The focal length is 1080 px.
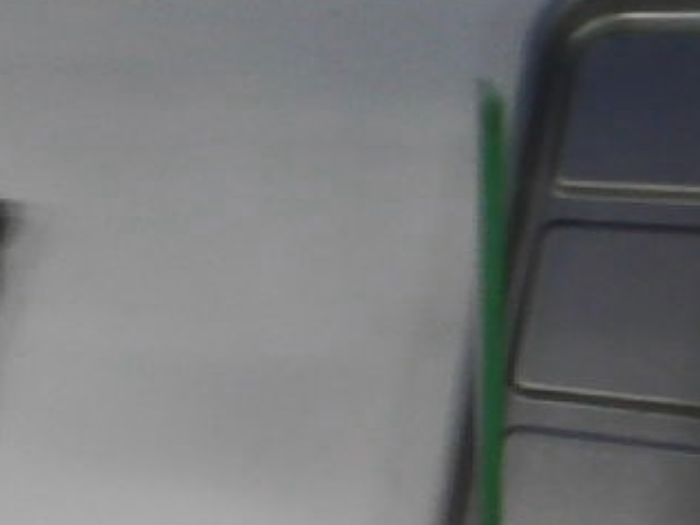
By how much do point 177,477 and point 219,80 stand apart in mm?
98

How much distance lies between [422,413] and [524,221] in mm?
46

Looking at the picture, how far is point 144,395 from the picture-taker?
0.254m

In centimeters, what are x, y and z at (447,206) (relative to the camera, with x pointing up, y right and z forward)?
(1.2, 2.1, 24.1)

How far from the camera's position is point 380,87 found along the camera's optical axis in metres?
0.258

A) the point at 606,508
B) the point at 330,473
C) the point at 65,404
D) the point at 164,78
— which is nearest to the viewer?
the point at 606,508

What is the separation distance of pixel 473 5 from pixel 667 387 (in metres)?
0.103

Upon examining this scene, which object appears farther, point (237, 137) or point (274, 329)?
point (237, 137)

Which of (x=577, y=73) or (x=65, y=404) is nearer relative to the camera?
(x=577, y=73)

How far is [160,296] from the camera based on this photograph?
0.859 ft

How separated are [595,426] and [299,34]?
124mm

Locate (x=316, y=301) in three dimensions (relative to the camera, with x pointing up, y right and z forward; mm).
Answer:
(-9, -7, 245)

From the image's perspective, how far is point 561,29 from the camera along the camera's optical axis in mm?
236

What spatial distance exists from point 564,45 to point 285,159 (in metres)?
0.070

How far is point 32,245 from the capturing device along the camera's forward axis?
0.925ft

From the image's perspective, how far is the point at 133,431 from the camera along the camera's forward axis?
25.2 centimetres

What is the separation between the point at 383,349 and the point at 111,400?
0.067 meters

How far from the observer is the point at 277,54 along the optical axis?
0.896 feet

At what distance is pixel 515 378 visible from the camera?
0.714ft

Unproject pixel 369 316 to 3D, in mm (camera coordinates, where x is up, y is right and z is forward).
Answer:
(-12, 4, 239)

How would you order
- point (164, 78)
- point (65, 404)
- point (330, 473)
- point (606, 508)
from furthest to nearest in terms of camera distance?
point (164, 78), point (65, 404), point (330, 473), point (606, 508)

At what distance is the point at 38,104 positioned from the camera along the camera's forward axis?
0.297 m
